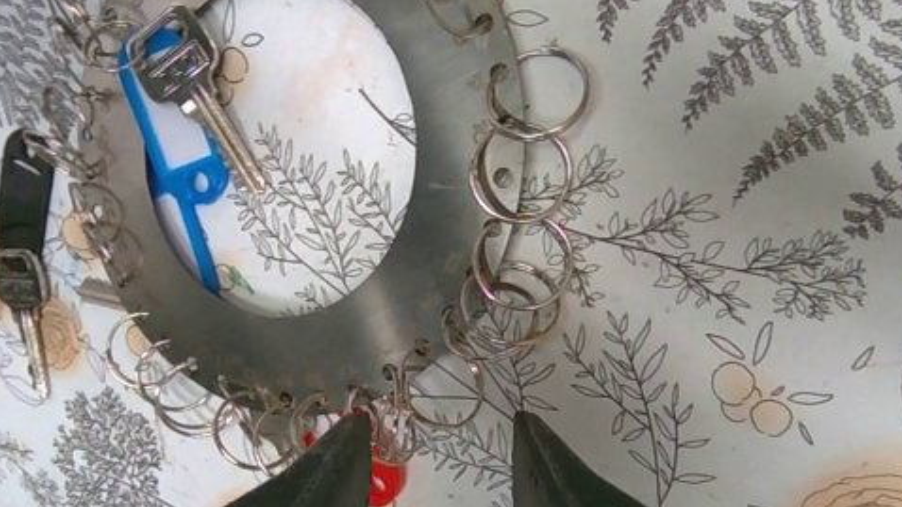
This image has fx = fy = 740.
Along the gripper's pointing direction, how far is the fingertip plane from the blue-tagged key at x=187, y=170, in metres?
0.089 metres
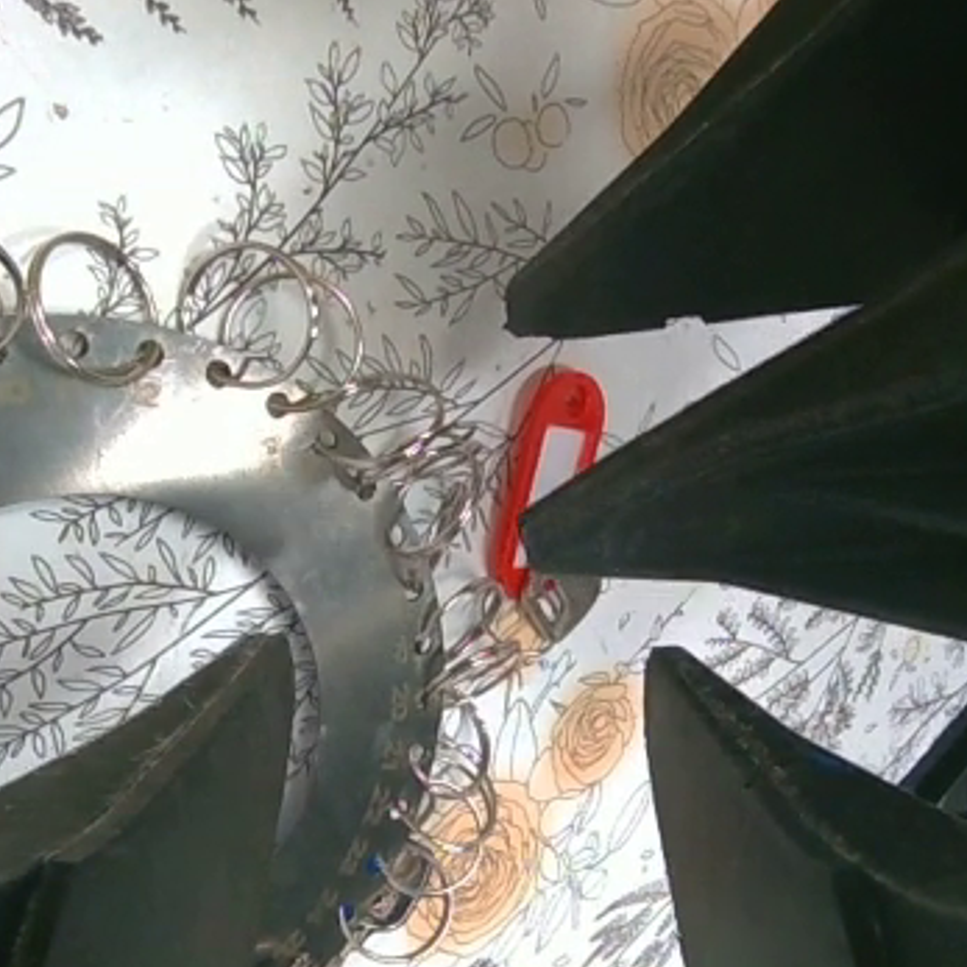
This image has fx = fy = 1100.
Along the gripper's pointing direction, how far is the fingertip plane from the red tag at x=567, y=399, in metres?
0.085 metres
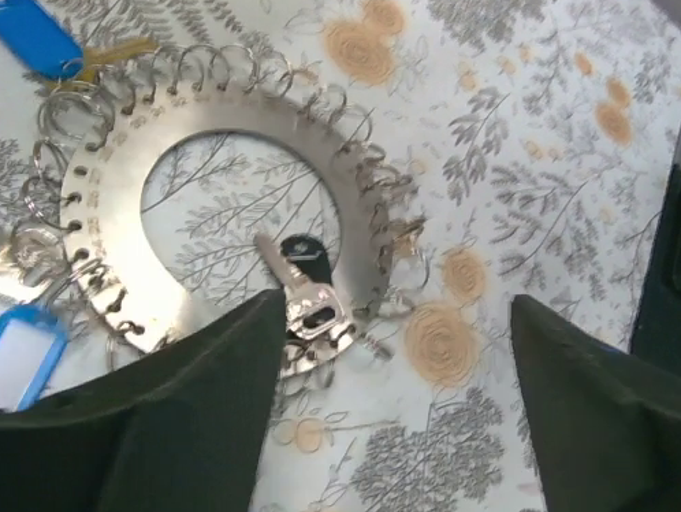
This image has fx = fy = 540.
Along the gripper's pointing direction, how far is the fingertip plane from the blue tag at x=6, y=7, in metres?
0.127 metres
